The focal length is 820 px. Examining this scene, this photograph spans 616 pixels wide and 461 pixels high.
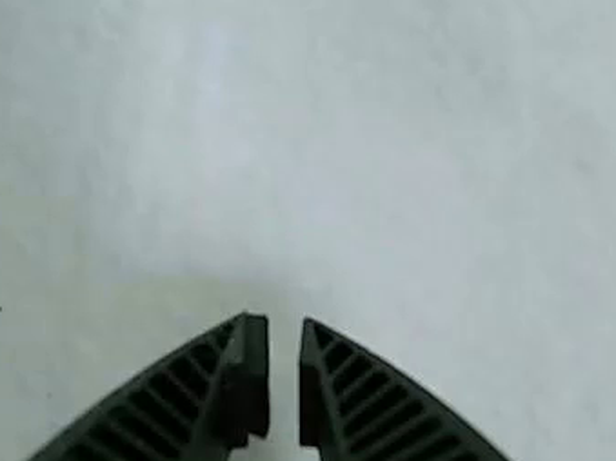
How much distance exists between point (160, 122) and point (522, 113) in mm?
65

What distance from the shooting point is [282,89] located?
148 millimetres

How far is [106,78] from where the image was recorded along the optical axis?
0.16 m

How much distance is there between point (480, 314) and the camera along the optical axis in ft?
0.45

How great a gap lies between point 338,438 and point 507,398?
4.6cm

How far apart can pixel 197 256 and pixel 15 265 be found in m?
0.04

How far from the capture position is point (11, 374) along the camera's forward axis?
153mm

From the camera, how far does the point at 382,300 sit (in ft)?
0.46

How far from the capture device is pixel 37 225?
0.508ft

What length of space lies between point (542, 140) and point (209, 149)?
59mm

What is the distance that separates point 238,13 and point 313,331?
0.207 ft

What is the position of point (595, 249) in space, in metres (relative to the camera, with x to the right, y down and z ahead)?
(0.047, 0.003, 0.135)

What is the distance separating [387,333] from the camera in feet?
0.46

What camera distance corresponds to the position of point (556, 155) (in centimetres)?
13.8

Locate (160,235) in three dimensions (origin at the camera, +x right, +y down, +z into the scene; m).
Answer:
(-0.027, 0.001, 0.150)

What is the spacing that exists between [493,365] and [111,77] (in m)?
0.09

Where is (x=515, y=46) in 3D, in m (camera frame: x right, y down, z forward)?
(0.036, -0.032, 0.141)

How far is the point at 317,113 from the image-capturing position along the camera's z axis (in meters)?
0.15
